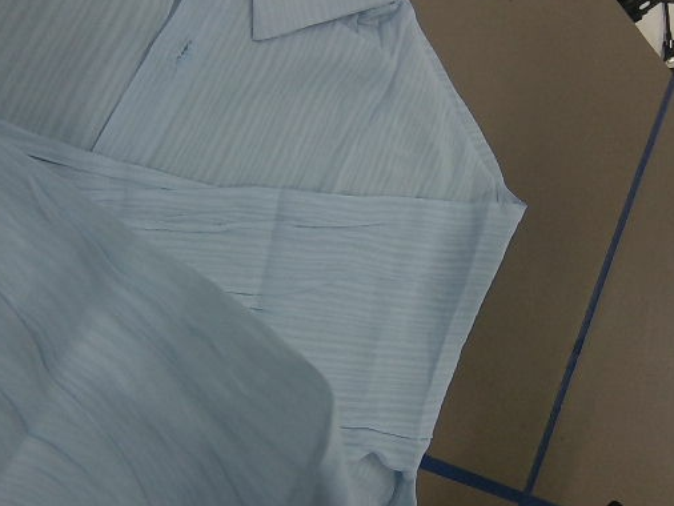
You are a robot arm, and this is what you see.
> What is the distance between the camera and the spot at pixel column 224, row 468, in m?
I'd say 0.222 metres.
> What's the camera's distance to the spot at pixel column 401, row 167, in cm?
It's roughly 40.0 centimetres from the lens.
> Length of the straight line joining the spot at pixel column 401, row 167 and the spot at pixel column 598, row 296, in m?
About 0.253 metres apart.
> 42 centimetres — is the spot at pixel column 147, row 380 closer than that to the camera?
yep
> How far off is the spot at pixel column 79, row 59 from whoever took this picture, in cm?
Somewhere near 28.0 centimetres.
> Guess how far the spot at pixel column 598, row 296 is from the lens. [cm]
Somewhere near 54.7 centimetres.
